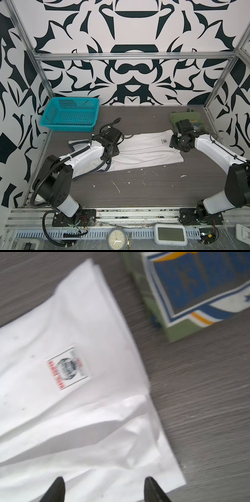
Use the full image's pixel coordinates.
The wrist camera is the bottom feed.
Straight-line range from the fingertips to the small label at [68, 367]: 12.5 cm.
